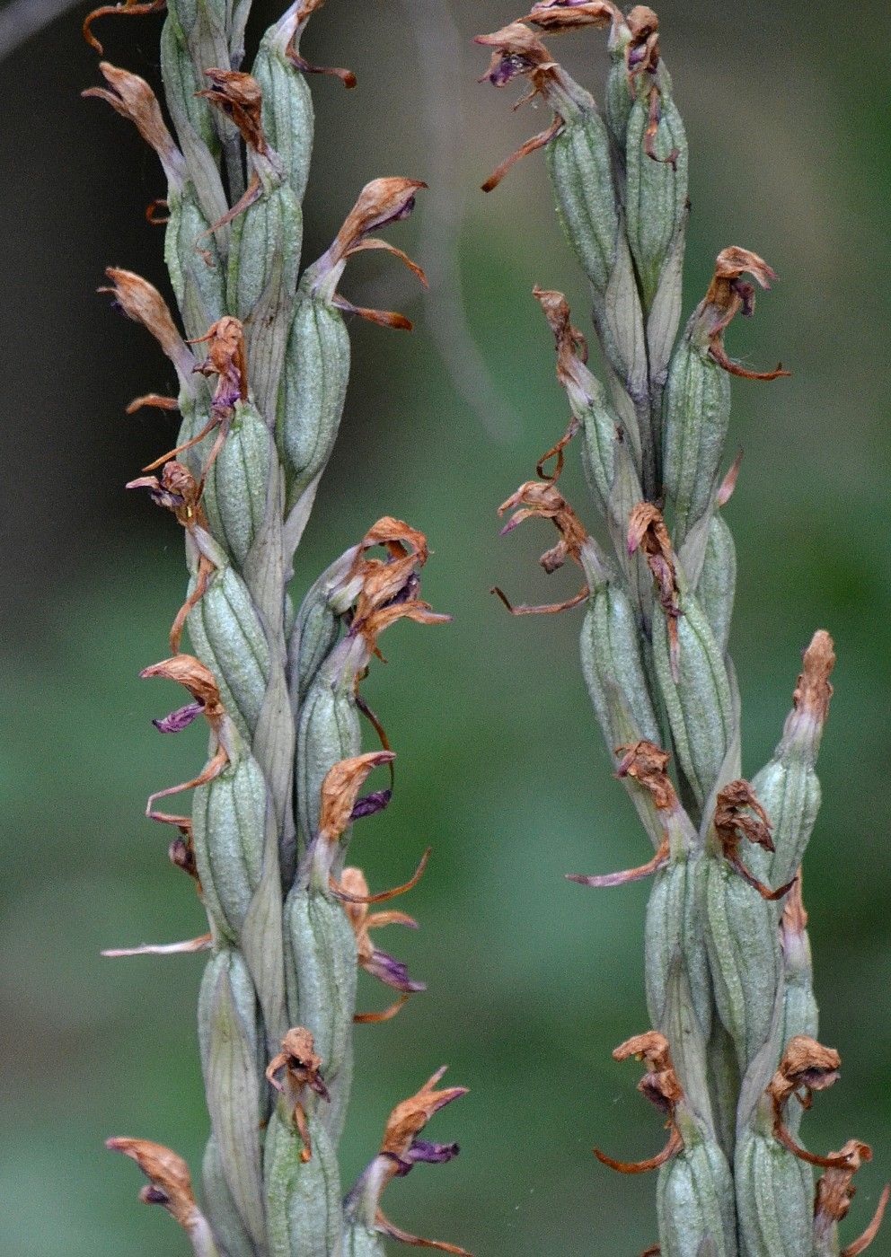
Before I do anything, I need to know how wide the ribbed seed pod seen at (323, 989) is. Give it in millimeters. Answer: Just about 4mm.
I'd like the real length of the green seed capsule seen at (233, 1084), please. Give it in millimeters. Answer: It's about 19mm long.
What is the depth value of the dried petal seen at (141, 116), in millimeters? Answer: Roughly 158mm from the viewpoint.
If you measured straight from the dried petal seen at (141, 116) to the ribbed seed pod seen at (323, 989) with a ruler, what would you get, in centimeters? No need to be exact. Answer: My estimate is 6cm.
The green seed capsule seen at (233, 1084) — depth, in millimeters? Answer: Estimated at 145mm.
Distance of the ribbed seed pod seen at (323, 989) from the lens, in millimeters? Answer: Roughly 146mm.
